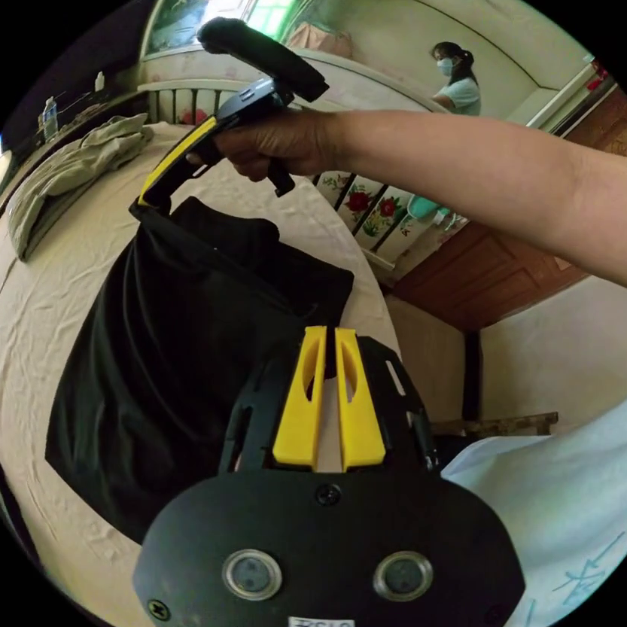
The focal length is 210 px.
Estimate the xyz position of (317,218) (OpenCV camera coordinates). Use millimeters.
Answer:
(4, -160, 341)

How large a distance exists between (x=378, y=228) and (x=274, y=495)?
98.9cm

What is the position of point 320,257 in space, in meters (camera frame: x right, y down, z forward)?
(0.009, -0.082, 0.308)

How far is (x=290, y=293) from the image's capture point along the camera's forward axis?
0.245m

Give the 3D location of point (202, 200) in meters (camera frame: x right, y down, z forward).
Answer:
(-0.179, -0.182, 0.292)

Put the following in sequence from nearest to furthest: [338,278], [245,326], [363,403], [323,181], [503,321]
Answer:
[363,403] → [245,326] → [338,278] → [323,181] → [503,321]

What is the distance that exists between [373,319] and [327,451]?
18.3 centimetres

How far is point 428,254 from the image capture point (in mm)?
951

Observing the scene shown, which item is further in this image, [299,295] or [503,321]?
[503,321]

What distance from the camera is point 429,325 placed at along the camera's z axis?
144.4 cm

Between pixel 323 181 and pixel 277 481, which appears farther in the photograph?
pixel 323 181

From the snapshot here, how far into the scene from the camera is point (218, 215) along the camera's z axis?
0.252 m

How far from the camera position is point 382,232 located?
895 millimetres

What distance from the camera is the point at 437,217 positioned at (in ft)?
2.213

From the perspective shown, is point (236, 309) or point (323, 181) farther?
point (323, 181)

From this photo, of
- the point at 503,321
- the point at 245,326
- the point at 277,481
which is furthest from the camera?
the point at 503,321

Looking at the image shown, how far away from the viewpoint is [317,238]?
1.057 ft

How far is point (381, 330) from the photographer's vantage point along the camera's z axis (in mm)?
288

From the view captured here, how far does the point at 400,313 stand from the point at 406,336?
16.4 centimetres

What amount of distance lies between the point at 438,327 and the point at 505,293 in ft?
1.897

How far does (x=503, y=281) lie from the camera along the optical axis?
0.955 metres

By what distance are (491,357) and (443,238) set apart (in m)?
1.089

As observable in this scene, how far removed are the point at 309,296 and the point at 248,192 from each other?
9.03 inches
